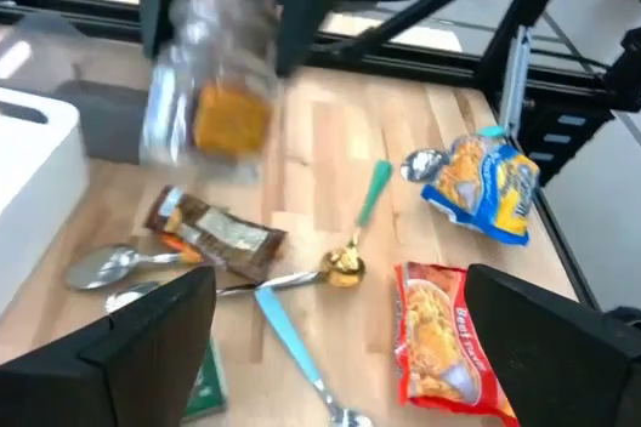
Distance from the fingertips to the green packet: 20 cm.
